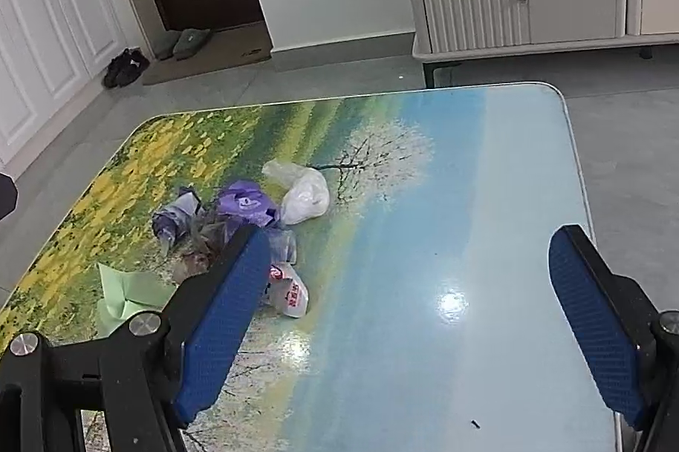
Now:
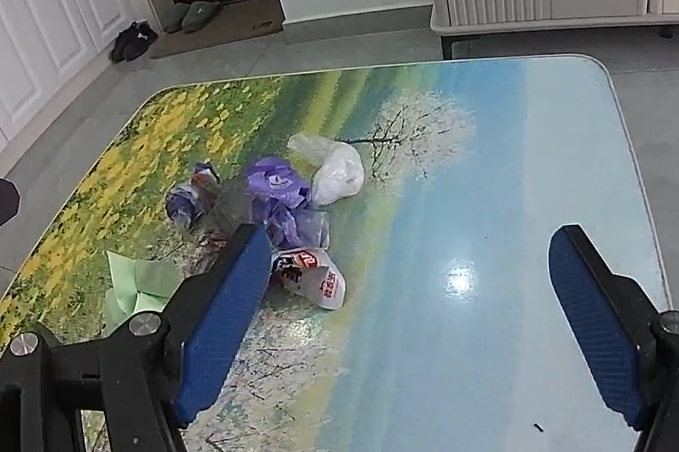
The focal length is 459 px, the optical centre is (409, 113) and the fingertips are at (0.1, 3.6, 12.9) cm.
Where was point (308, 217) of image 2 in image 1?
[276, 235]
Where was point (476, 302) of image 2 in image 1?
[425, 312]
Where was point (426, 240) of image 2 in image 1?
[383, 256]
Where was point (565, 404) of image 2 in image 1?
[501, 404]
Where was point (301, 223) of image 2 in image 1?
[270, 240]
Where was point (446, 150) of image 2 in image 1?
[405, 174]
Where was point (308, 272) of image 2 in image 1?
[276, 284]
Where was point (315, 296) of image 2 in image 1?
[281, 306]
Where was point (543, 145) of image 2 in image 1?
[496, 169]
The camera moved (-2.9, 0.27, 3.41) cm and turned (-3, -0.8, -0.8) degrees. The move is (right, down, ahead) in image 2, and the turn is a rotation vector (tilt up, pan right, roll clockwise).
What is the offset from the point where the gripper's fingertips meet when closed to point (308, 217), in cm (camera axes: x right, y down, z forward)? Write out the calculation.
In image 1: (276, 235)
Lens distortion: too large to triangulate
Depth by eye ≈ 30.7 cm
Right of the camera ≈ -7.0 cm
Down from the camera ≈ 7.2 cm
Offset = (right, down, depth) − fingertips = (-7.0, 7.2, 30.7) − (0.1, 3.6, 12.9) = (-7.1, 3.6, 17.8) cm
Between the fingers? no
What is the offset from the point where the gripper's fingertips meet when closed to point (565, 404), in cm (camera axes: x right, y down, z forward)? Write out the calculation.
In image 1: (501, 404)
Lens distortion: too large to triangulate
Depth by eye ≈ 20.1 cm
Right of the camera ≈ 8.4 cm
Down from the camera ≈ 15.8 cm
Offset = (right, down, depth) − fingertips = (8.4, 15.8, 20.1) − (0.1, 3.6, 12.9) = (8.3, 12.2, 7.2) cm
Between the fingers? no
